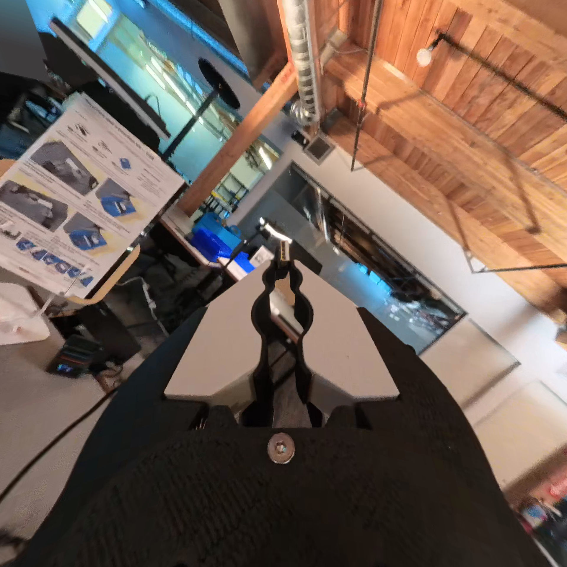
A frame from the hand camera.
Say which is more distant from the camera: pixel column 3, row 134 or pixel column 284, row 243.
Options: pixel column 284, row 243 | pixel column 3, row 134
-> pixel column 3, row 134
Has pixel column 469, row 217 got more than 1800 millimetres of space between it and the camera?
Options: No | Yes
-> Yes
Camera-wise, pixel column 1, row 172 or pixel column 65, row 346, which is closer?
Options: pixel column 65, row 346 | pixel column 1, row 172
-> pixel column 1, row 172
